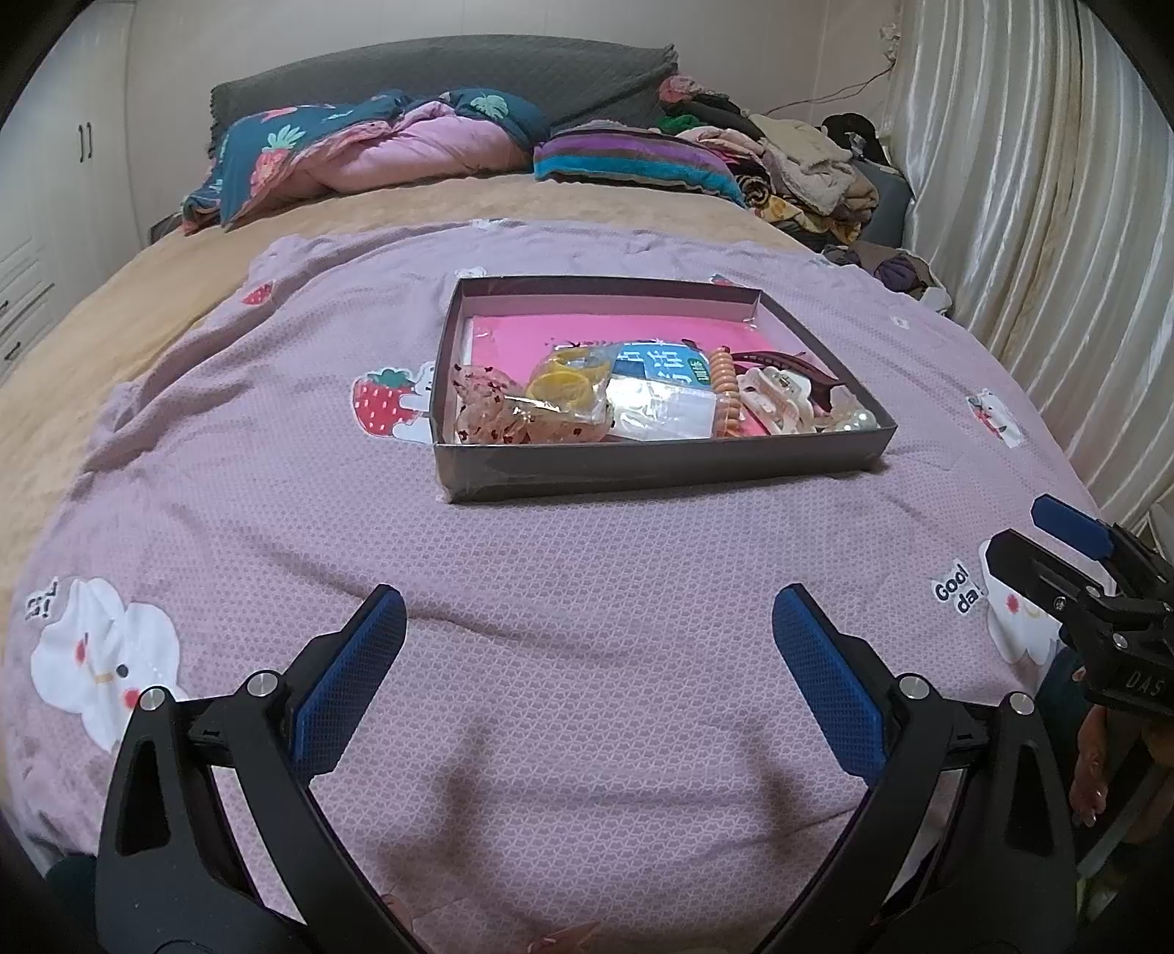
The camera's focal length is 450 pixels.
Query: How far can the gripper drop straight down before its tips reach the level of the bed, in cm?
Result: The tips are 6.2 cm up.
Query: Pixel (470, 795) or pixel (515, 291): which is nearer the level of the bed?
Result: Pixel (470, 795) is lower.
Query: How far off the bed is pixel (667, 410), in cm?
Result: Its height is 2.3 cm.
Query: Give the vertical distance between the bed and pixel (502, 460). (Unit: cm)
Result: It's 2.5 cm up.
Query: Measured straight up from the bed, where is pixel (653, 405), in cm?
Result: It's 2.3 cm up.
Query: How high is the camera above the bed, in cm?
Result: It's 17.7 cm up.
